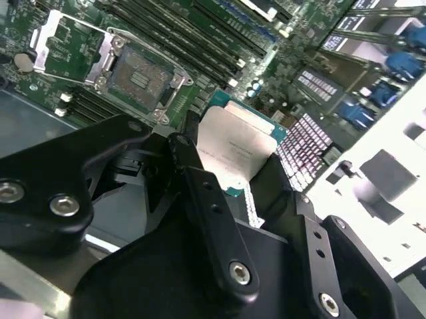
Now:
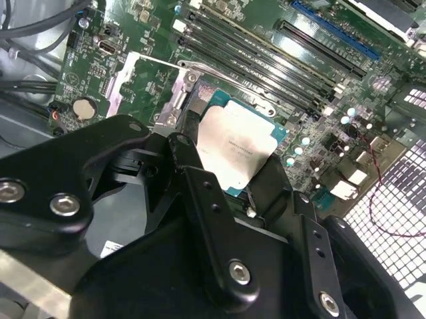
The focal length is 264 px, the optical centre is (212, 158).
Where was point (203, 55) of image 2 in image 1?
[129, 24]
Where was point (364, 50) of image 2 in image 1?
[264, 33]
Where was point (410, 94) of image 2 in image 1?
[302, 75]
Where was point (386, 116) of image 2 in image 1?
[289, 95]
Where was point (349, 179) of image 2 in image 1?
hidden
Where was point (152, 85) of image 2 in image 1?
[86, 47]
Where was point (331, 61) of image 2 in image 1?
[237, 40]
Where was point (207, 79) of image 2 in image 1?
[133, 46]
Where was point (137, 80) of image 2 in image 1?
[73, 41]
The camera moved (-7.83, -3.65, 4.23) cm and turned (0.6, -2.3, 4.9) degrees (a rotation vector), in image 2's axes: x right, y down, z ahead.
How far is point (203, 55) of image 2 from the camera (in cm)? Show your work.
Match in image 1: (129, 24)
Lens distortion: small
Without the rotation = (129, 24) rotated by (-0.6, 2.3, -4.9) degrees = (130, 36)
Disparity in x = 130 − 203 = -73 px
Pixels from centre = 130 − 212 = -82 px
Depth = (focal length × move right − pixels from centre × move ahead) ÷ disparity = (264 × (-7.83) − (-82) × 4.23) ÷ (-73) = (-2067.12 − (-346.86)) ÷ (-73) = -1720.26 ÷ (-73) = 23.6 cm
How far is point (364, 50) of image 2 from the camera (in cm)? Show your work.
Match in image 1: (264, 33)
Lens distortion: small
Without the rotation = (264, 33) rotated by (-0.6, 2.3, -4.9) degrees = (264, 31)
Disparity in x = 264 − 364 = -100 px
Pixels from centre = 264 − 212 = 52 px
Depth = (focal length × move right − pixels from centre × move ahead) ÷ disparity = (264 × (-7.83) − 52 × 4.23) ÷ (-100) = (-2067.12 − 219.96) ÷ (-100) = -2287.08 ÷ (-100) = 22.9 cm
